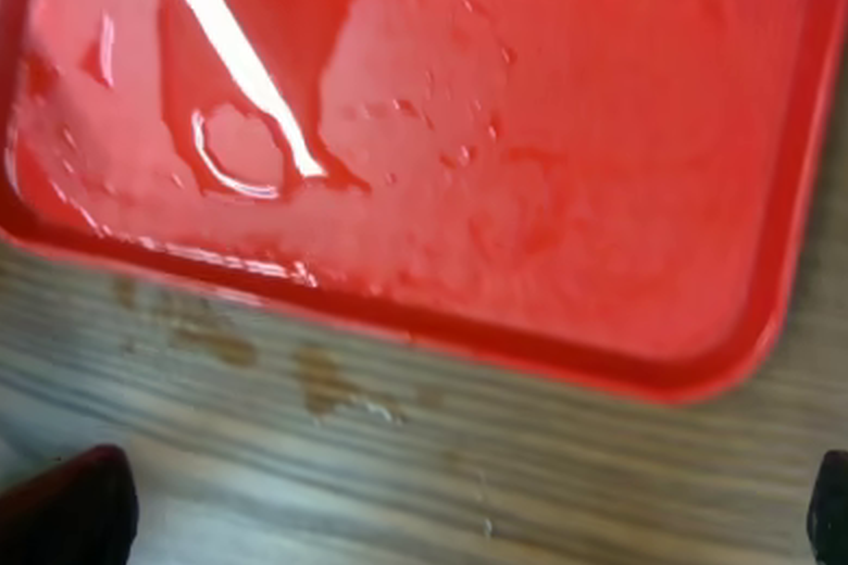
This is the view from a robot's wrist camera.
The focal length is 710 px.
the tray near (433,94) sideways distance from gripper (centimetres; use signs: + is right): -1.9
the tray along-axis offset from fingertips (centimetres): 25.0
